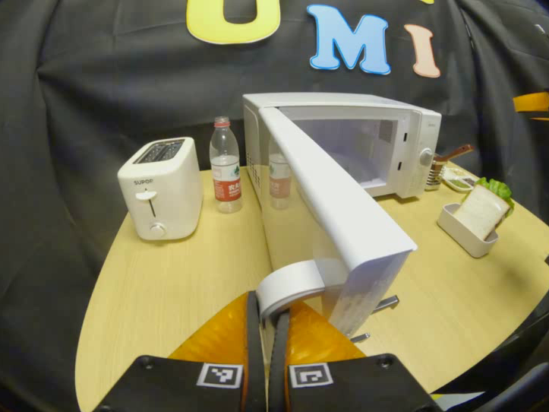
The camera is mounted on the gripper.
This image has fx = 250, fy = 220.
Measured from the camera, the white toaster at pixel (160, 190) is 40.0 centimetres away.
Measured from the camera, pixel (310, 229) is 14.6 centimetres away.
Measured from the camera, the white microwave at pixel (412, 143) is 50.8 centimetres away.
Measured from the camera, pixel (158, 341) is 26.0 centimetres away.
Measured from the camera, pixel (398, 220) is 52.7 centimetres away.
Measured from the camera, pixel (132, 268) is 38.3 centimetres away.
